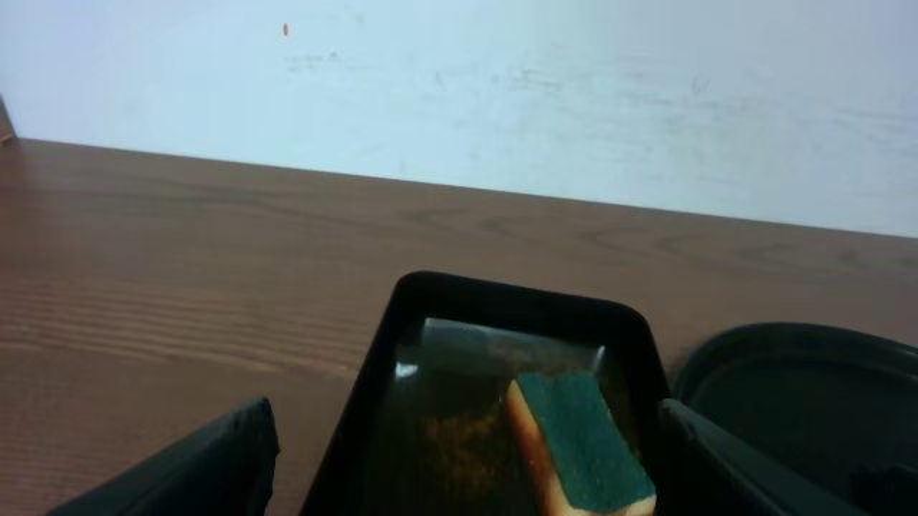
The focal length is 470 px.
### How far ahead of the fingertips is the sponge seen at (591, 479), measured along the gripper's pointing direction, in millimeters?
92mm

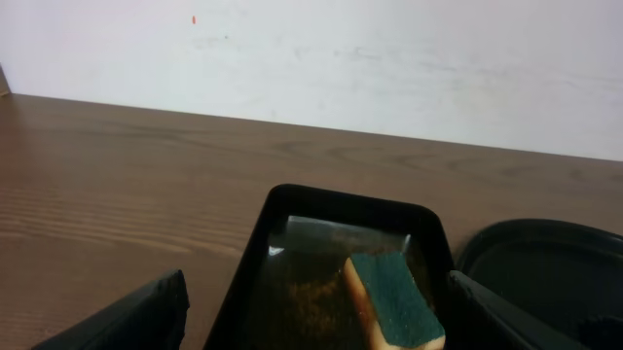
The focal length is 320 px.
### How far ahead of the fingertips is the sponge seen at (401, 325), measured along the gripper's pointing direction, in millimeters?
93mm

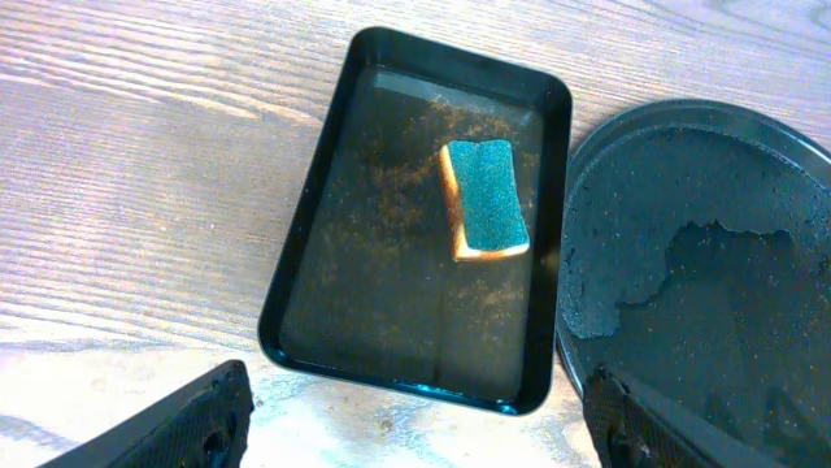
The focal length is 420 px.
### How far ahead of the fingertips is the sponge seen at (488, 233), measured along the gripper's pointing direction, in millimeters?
204mm

